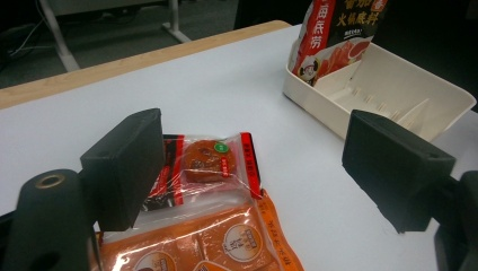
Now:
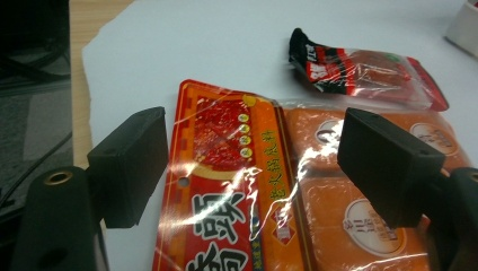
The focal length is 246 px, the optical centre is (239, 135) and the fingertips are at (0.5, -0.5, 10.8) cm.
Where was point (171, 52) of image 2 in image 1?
out of view
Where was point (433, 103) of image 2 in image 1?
[250, 192]
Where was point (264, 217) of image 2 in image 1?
out of view
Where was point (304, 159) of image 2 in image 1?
out of view
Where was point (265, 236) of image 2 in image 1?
out of view
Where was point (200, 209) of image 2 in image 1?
out of view
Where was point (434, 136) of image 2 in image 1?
[244, 238]
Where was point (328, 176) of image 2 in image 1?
out of view
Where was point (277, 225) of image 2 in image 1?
out of view
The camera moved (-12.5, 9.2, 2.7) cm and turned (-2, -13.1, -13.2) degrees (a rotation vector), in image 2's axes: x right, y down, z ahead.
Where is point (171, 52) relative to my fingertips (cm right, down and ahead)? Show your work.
Match in image 1: out of view, so can't triangulate
Estimated depth ~ 26.6 cm
Right of the camera = (x - centre x) * depth / focal length = (171 - 239) * 26.6 / 246 = -7.4 cm
Down from the camera = (y - centre y) * depth / focal length = (52 - 135) * 26.6 / 246 = -9.0 cm
From the fingertips = (right, down, depth) - fingertips = (-7.4, -9.0, 26.6) - (0.5, -0.5, 10.8) = (-7.9, -8.5, 15.8) cm
If I closed now, would that point be between the fingertips? no
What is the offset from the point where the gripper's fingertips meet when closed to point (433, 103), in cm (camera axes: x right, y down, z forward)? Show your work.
Match in image 1: (250, 192)
Lens distortion: small
Corrected for the turn = (250, 192) rotated by (2, 13.1, 13.2) degrees = (294, 192)
Disparity in x = 294 - 433 = -139 px
Pixels from centre = 294 - 239 = 55 px
Depth = (focal length * move right - pixels from centre * move ahead) / disparity = (246 * (-12.5) - 55 * 2.7) / (-139) = (-3075 - 148.5) / (-139) = -3223.5 / (-139) = 23.2 cm
Right of the camera ~ 18.6 cm
Down from the camera ~ -3.1 cm
From the fingertips = (right, down, depth) - fingertips = (18.6, -3.1, 23.2) - (0.5, -0.5, 10.8) = (18.1, -2.6, 12.4) cm
If I closed now, would that point be between the fingertips? no
